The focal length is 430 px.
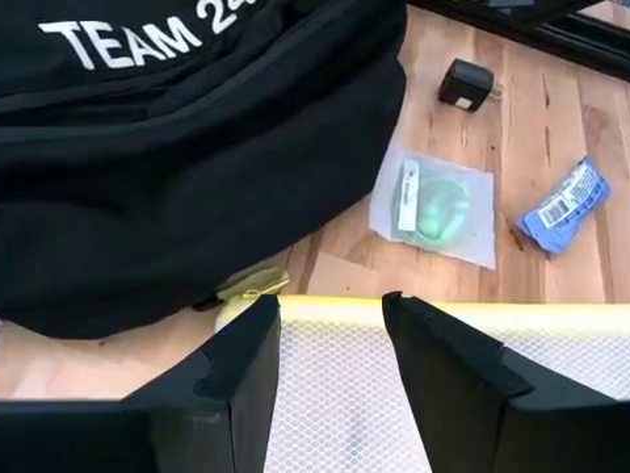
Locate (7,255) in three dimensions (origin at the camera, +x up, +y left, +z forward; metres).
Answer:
(-0.009, 0.153, 0.205)

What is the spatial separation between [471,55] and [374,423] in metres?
0.39

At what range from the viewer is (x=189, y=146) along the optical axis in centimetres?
25.2

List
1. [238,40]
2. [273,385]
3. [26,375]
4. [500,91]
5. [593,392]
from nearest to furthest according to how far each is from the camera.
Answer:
[593,392]
[273,385]
[26,375]
[238,40]
[500,91]

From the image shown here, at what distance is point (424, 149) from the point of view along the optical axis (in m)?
0.37

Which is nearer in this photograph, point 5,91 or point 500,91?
point 5,91

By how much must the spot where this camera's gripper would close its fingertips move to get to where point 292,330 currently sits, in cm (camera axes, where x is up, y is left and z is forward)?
(-3.9, 2.1, 15.7)

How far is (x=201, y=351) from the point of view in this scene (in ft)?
0.24

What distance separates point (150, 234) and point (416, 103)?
28.1cm

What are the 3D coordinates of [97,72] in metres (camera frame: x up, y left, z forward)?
(0.102, 0.136, 0.261)

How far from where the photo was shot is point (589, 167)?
38.6cm

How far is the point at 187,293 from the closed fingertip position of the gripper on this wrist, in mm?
150

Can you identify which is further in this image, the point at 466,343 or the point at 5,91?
the point at 5,91

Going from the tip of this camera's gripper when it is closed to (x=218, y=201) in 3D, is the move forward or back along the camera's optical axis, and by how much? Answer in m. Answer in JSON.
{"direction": "forward", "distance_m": 0.141}

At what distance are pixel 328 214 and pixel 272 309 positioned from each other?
19.5 cm

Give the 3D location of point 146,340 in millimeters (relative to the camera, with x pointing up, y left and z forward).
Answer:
(-61, 99, 244)

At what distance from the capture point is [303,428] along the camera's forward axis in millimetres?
240

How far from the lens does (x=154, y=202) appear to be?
0.24 m

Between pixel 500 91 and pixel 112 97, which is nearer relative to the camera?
pixel 112 97

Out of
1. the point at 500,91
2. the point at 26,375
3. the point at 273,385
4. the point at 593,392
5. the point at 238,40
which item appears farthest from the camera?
the point at 500,91

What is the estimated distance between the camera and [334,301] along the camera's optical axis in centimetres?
28.3

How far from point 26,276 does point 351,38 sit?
272 millimetres

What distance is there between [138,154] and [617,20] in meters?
0.64

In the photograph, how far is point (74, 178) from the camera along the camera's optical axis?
0.735ft

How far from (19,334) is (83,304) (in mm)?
49

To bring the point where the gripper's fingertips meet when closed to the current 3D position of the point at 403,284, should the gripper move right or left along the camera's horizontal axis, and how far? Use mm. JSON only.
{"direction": "right", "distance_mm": 55}

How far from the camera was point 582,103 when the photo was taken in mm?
460
